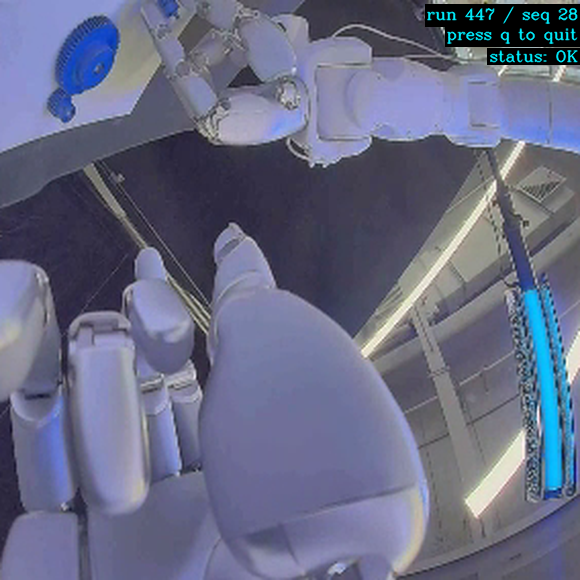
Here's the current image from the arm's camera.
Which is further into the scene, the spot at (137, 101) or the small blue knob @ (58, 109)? the spot at (137, 101)
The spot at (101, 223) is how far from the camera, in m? 0.710 m
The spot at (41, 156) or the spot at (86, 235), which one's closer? the spot at (41, 156)
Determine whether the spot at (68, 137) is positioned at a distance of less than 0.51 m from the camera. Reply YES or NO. YES
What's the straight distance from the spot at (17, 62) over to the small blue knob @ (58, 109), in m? 0.060 m
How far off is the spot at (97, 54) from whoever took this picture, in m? 0.152 m
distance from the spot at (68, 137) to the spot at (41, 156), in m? 0.039 m
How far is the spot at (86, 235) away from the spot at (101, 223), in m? 0.068 m
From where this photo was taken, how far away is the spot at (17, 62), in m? 0.101 m
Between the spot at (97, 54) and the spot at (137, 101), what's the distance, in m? 0.190 m
